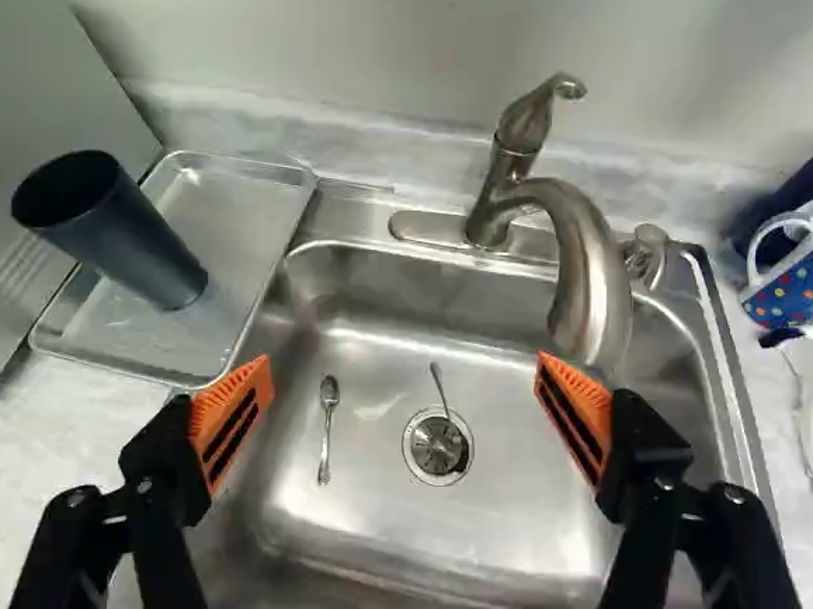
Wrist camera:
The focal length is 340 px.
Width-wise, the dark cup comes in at 8.1 cm.
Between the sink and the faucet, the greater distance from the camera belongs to the sink.
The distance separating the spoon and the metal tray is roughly 39.1 cm.
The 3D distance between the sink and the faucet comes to 47.2 cm.
